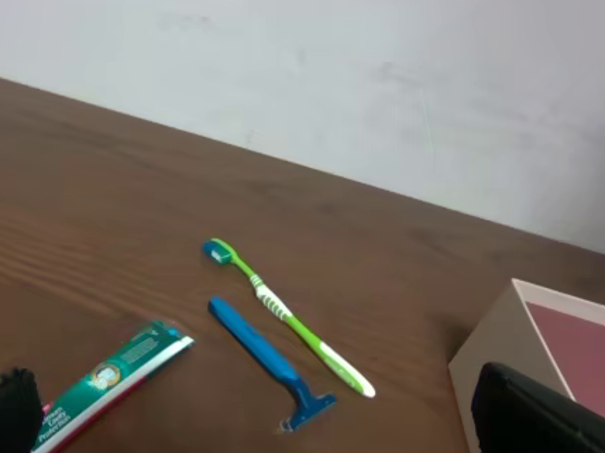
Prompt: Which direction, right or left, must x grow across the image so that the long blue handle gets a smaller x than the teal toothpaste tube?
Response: left

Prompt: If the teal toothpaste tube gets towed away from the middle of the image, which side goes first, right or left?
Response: left

